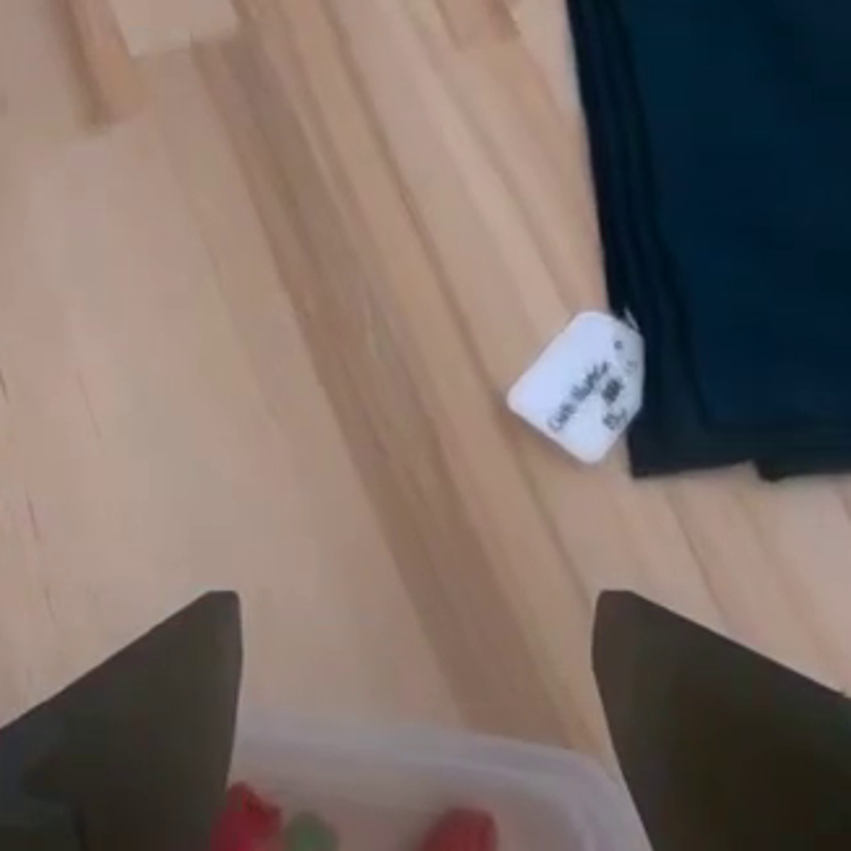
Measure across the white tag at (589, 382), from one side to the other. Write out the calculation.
Real span ≈ 3.6 cm
Edges: (547, 345), (633, 420)
Span in pixels = √((633 - 547)² + (420 - 345)²) = 114 px
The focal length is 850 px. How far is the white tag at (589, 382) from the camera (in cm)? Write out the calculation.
Distance = focal length · real span / span in pixels = 850 · 3.6 / 114 = 26.8 cm
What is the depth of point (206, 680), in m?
0.086
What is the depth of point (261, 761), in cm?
23.2
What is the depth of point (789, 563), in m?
0.262
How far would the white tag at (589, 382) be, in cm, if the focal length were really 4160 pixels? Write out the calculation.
Distance = focal length · real span / span in pixels = 4160 · 3.6 / 114 = 131.4 cm
